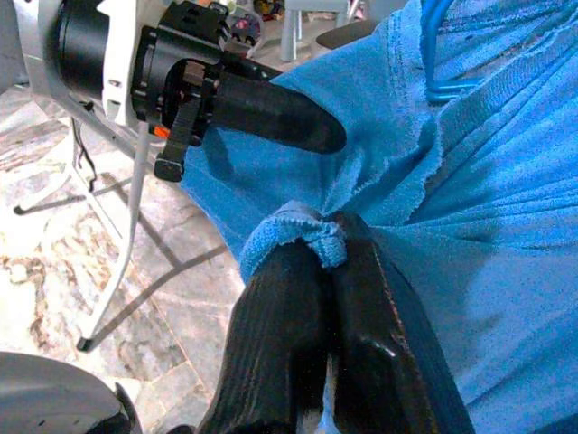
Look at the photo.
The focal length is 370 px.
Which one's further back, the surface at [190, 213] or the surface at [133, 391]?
the surface at [190, 213]
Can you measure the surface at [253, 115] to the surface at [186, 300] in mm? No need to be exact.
816mm
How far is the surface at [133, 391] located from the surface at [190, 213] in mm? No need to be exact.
476mm
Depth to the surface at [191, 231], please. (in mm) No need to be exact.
1026mm
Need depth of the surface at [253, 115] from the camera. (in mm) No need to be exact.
173mm
